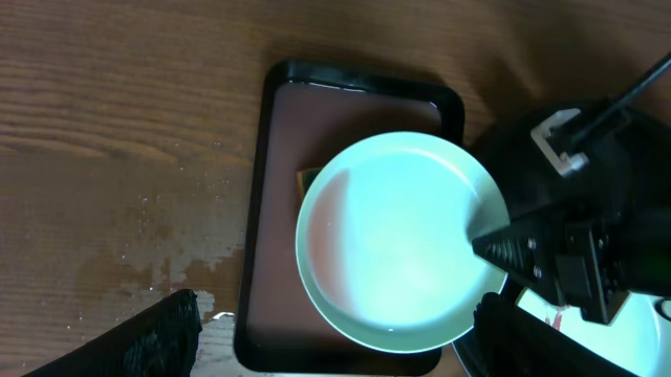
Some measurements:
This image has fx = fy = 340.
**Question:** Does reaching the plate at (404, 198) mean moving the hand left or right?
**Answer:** Right

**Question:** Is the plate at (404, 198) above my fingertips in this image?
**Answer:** Yes

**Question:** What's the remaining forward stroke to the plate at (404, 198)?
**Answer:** 0.198 m

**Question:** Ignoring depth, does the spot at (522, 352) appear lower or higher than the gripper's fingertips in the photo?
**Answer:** Lower

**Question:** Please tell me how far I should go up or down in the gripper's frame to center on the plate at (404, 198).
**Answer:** Down 0.069 m

